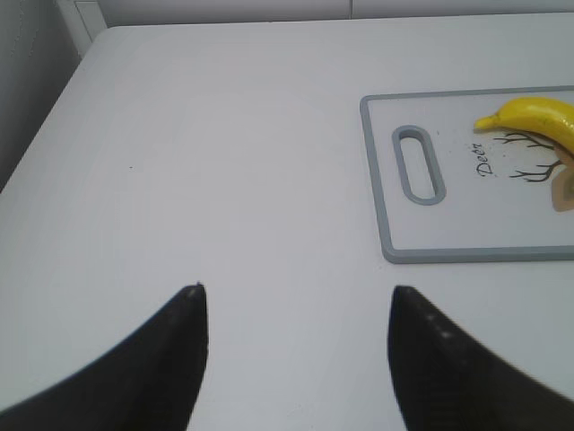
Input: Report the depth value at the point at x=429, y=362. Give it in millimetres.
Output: ~91 millimetres
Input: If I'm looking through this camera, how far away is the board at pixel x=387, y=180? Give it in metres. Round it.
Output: ~0.44 metres
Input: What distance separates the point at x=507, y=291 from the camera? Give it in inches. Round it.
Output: ~14 inches
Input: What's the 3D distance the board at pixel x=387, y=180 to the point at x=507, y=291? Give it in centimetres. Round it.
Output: ~15 centimetres
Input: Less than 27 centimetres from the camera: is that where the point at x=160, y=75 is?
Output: No
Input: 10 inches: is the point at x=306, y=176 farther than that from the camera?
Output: Yes
